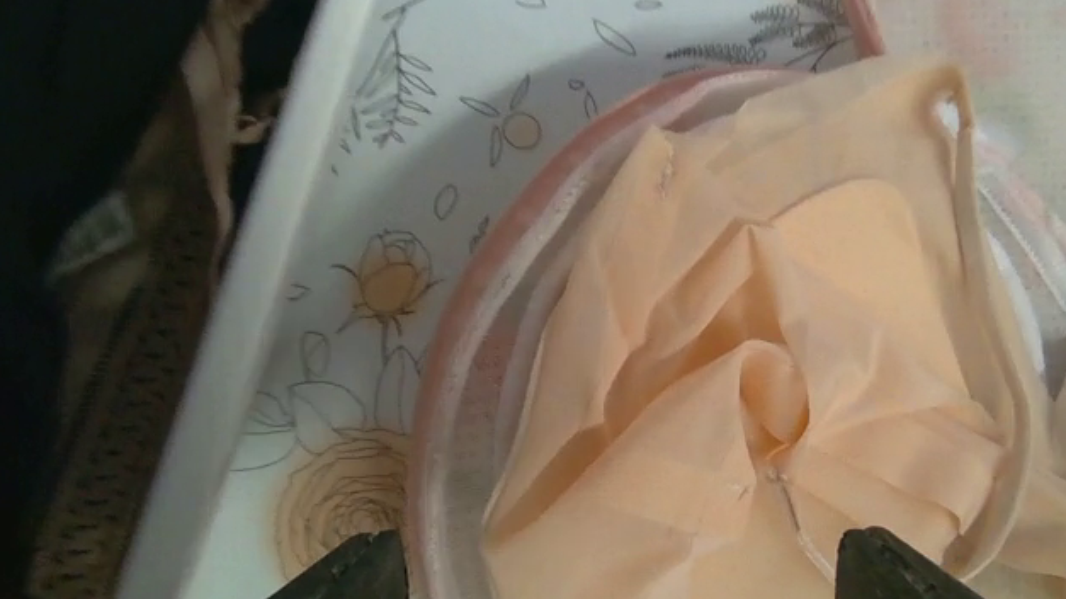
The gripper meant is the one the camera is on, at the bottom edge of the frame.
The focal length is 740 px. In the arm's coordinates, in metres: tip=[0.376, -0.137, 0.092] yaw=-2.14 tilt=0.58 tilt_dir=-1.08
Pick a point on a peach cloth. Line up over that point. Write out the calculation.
Peach cloth: at (786, 390)
Going straight down, the gripper lands at: (561, 515)
Offset right in the image ≈ 0.049 m
Offset up in the image ≈ 0.020 m
Image right, in the arm's axes = (cos(yaw), sin(yaw)) = (cos(-2.14), sin(-2.14)) = (-0.539, -0.842)
Image up, in the arm's axes = (-sin(yaw), cos(yaw)) = (0.842, -0.539)
Move = offset right × image right + offset up × image up = 0.049 × (-0.539, -0.842) + 0.020 × (0.842, -0.539) = (-0.010, -0.052) m
New position = tip + move = (0.376, -0.137) + (-0.010, -0.052) = (0.366, -0.189) m
Length of the move = √((-0.010)² + (-0.052)²) = 0.053 m
Already lined up (within 0.02 m)? 0.053 ≥ 0.02, so no
